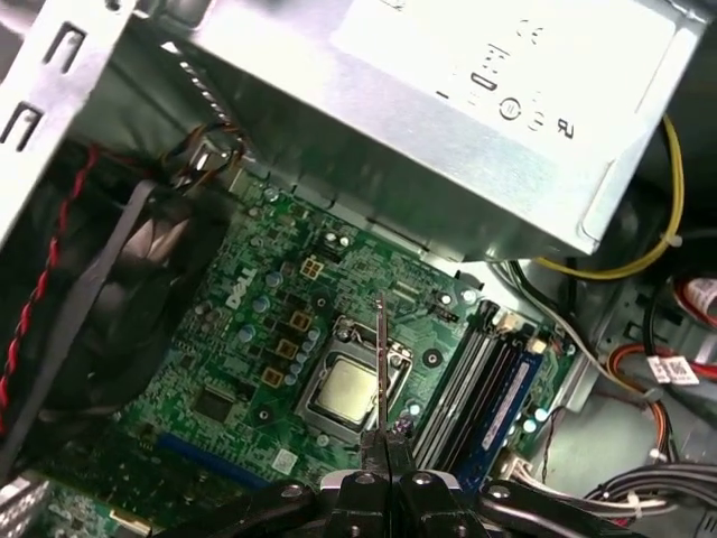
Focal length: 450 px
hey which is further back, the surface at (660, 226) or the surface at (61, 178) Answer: The surface at (660, 226) is the more distant one.
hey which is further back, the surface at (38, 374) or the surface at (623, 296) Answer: The surface at (623, 296) is the more distant one.
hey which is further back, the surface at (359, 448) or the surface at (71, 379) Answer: The surface at (359, 448) is the more distant one.
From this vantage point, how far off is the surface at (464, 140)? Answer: Estimated at 12.5 cm.
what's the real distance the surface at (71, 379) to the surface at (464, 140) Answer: It comes to 15.0 cm.
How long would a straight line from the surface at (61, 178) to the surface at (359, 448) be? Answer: 21.0 cm
